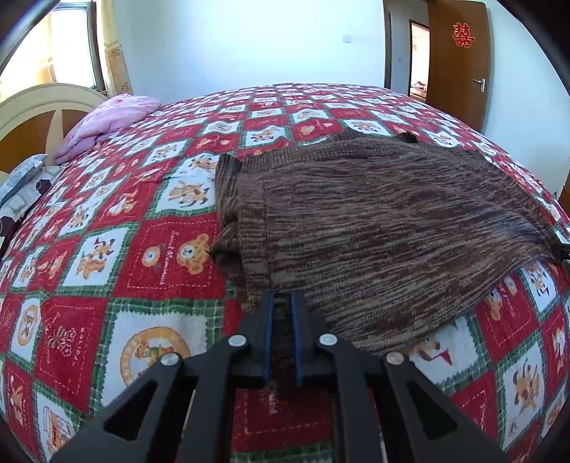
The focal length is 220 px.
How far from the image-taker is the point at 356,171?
20.5 centimetres

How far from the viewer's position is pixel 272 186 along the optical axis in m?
0.189

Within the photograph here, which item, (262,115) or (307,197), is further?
(262,115)

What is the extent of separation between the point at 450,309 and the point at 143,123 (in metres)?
1.029

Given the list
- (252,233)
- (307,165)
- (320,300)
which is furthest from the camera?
(307,165)

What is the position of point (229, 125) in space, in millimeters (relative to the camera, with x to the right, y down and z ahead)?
(-105, -250, 410)

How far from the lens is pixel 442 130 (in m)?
0.371

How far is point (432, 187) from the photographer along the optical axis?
0.176 metres

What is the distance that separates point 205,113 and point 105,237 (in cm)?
52.9

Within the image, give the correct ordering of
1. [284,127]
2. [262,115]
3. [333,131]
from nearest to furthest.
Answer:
[333,131] → [284,127] → [262,115]

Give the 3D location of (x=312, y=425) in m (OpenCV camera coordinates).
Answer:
(0.016, 0.086, 0.076)

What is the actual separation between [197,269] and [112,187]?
26.8cm

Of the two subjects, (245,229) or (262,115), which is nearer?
(245,229)

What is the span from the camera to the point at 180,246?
16.6 cm

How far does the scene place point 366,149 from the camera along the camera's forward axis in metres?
0.228

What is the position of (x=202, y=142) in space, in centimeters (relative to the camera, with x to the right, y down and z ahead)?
(-13.8, -18.1, 34.7)

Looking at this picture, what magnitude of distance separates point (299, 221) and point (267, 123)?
32.9 centimetres

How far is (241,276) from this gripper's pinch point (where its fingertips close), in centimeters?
2.8

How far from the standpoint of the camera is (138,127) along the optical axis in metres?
0.635

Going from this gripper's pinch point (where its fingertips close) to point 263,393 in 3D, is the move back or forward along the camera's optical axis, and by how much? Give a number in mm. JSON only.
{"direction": "back", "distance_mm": 41}

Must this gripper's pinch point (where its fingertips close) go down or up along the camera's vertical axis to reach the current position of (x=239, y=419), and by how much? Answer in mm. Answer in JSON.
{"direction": "down", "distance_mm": 51}

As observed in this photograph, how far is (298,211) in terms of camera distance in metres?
0.166

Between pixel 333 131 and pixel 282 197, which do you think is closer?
pixel 282 197

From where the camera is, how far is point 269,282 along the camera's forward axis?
0.129m

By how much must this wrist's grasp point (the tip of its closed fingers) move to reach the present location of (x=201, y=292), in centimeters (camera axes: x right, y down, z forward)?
(-5.1, -0.2, 0.5)

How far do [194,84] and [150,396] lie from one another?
2275mm

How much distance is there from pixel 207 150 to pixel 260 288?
0.276 m
